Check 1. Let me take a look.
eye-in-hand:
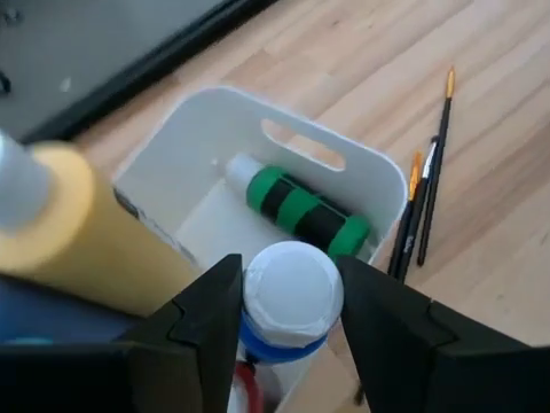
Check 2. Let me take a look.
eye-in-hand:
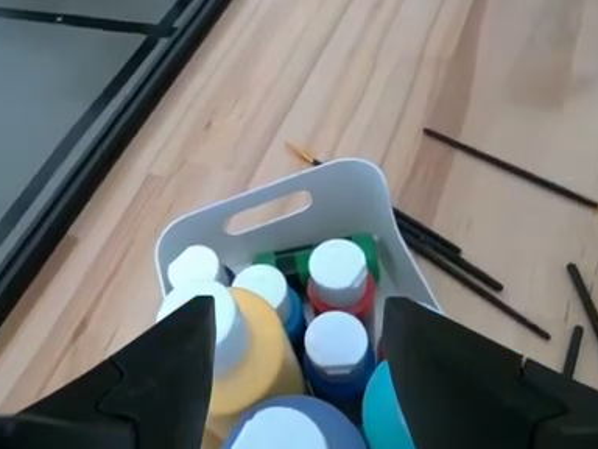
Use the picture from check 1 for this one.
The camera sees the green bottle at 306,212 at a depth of 0.221 metres.
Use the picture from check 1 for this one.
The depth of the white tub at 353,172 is 0.202 metres.
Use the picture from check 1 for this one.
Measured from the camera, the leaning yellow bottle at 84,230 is 0.123 metres away.
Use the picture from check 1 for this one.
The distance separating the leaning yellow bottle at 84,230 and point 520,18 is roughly 0.356 metres.
